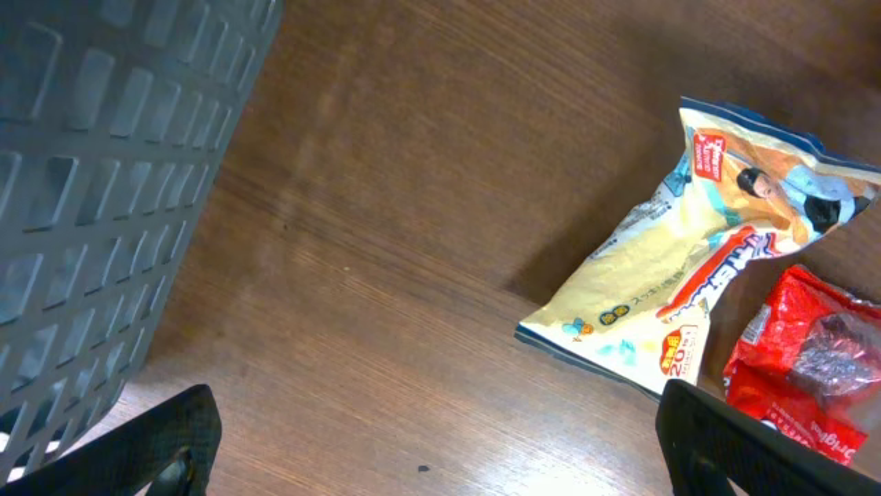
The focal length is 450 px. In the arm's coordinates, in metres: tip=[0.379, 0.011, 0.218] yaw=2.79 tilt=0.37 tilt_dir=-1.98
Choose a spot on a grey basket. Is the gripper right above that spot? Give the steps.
Grey basket: pixel (130, 70)
Spot straight below the gripper: (431, 269)
Offset right in the image ≈ -0.109 m
Offset up in the image ≈ 0.090 m
Image right, in the arm's axes = (cos(yaw), sin(yaw)) = (cos(2.79), sin(2.79)) = (-0.939, 0.344)
Image up, in the arm's axes = (-sin(yaw), cos(yaw)) = (-0.344, -0.939)
Move = offset right * image right + offset up * image up = -0.109 * (-0.939, 0.344) + 0.090 * (-0.344, -0.939) = (0.071, -0.122) m
New position = tip + move = (0.379, 0.011) + (0.071, -0.122) = (0.450, -0.111) m
Distance to move = sqrt(0.071^2 + (-0.122)^2) = 0.141 m
Lined up (within 0.02 m)? 0.141 >= 0.02, so no
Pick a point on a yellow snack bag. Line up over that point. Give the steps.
Yellow snack bag: pixel (757, 193)
Spot straight below the gripper: (431, 269)
Offset right in the image ≈ 0.171 m
Offset up in the image ≈ 0.052 m
Image right, in the arm's axes = (cos(yaw), sin(yaw)) = (cos(2.79), sin(2.79)) = (-0.939, 0.344)
Image up, in the arm's axes = (-sin(yaw), cos(yaw)) = (-0.344, -0.939)
Move = offset right * image right + offset up * image up = 0.171 * (-0.939, 0.344) + 0.052 * (-0.344, -0.939) = (-0.178, 0.010) m
New position = tip + move = (0.379, 0.011) + (-0.178, 0.010) = (0.201, 0.021) m
Distance to move = sqrt((-0.178)^2 + 0.010^2) = 0.178 m
Lined up before moving (within 0.02 m)? 0.178 >= 0.02, so no
